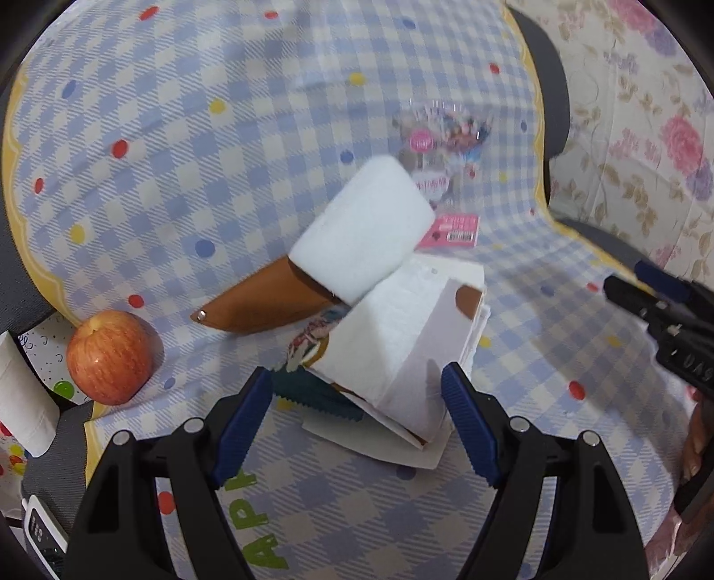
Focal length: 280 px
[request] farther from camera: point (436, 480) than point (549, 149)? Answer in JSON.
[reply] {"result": false}
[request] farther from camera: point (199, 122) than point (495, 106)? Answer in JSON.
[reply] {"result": false}
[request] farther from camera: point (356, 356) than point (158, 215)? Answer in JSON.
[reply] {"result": false}
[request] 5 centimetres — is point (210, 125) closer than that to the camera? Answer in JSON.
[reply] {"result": false}
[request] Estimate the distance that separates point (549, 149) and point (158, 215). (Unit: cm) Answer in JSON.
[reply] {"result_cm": 46.1}
